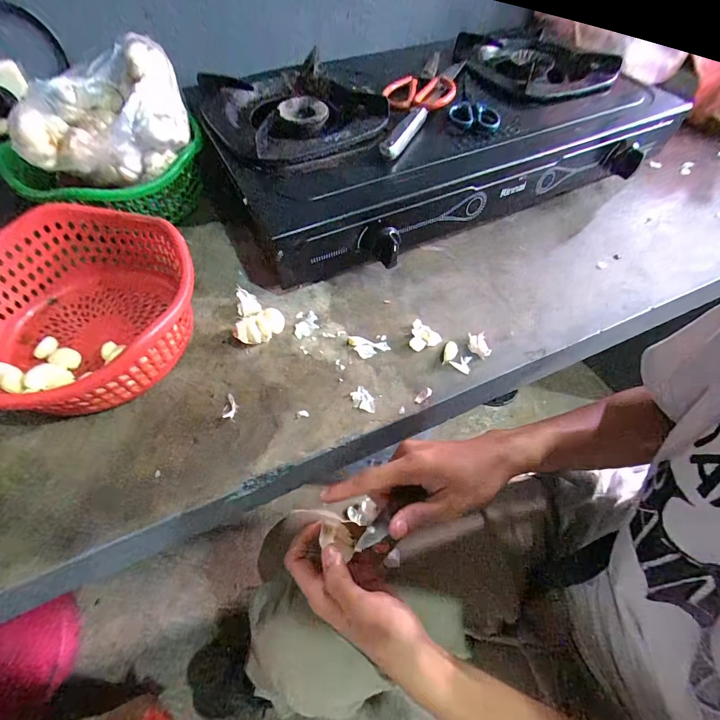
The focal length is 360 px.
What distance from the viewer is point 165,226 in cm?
36.3

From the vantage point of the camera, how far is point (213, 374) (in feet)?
1.23

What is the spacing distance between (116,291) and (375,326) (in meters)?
0.30

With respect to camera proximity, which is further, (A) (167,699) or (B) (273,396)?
(A) (167,699)

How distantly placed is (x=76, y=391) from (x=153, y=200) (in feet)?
0.86

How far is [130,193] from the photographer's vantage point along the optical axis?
0.41m

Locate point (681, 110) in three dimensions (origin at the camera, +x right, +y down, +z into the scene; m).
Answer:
(0.464, -0.361, 0.522)

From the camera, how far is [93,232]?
39.5cm

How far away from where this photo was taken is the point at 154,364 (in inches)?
13.21

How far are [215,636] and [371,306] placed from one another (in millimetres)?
930

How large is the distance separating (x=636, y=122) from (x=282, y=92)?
49.6cm

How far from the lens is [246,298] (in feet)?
1.32

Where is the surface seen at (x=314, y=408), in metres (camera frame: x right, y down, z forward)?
(-0.045, 0.049, 0.358)

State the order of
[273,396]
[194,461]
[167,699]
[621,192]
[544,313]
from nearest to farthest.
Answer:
[194,461]
[273,396]
[544,313]
[621,192]
[167,699]

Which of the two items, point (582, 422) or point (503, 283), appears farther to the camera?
point (503, 283)

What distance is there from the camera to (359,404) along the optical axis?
361 millimetres

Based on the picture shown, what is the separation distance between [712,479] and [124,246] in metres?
0.57

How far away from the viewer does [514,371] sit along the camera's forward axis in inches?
15.61

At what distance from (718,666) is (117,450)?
0.49m

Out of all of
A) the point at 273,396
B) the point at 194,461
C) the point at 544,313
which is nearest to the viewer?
the point at 194,461

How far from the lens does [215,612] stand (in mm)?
897

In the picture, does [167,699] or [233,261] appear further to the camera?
[167,699]

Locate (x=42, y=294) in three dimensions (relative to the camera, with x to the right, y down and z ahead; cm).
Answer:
(-35.2, -7.3, 40.1)
